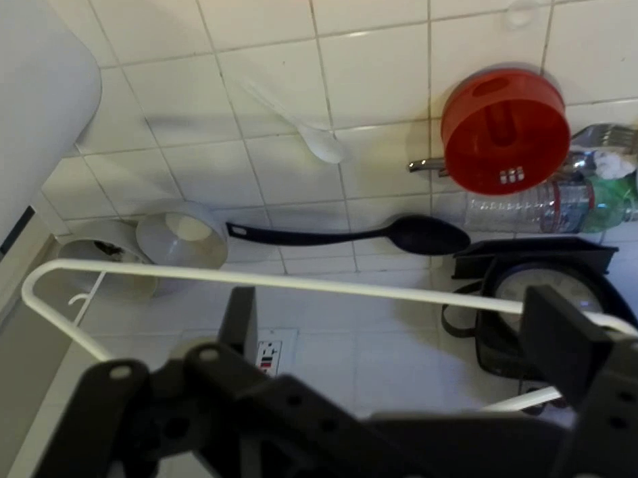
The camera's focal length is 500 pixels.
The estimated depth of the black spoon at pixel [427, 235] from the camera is 66.2 cm.
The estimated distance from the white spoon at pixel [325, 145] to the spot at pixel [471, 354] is 31.8 cm.
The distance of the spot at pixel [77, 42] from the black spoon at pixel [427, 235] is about 47.3 cm.
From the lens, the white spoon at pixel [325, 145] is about 59.6 cm away.
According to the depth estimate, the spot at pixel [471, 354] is 63.2 cm from the camera.
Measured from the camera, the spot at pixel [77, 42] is 52.4 cm away.
